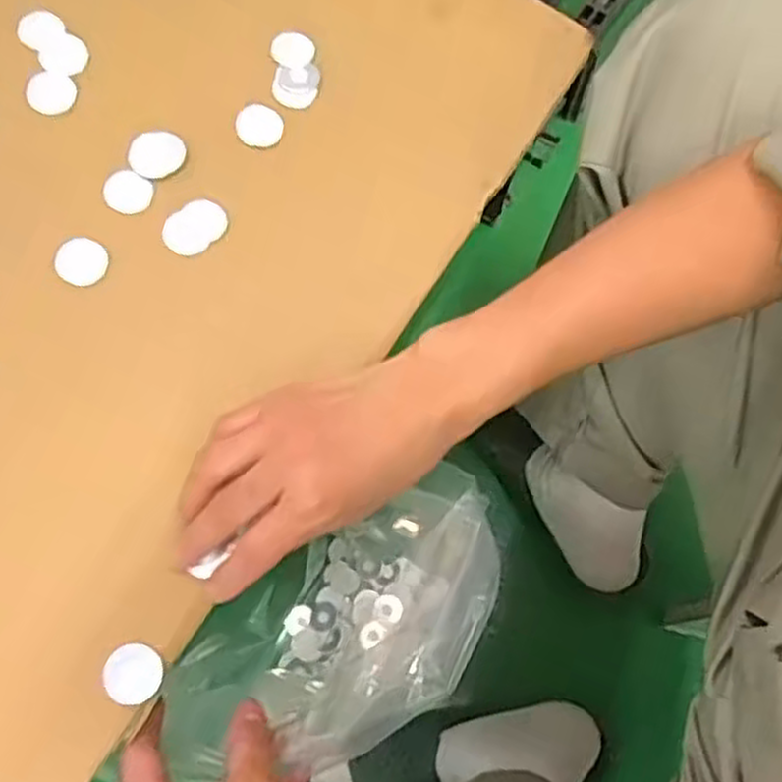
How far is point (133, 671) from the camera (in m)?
0.377
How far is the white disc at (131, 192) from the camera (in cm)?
44.9
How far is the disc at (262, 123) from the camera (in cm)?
46.3
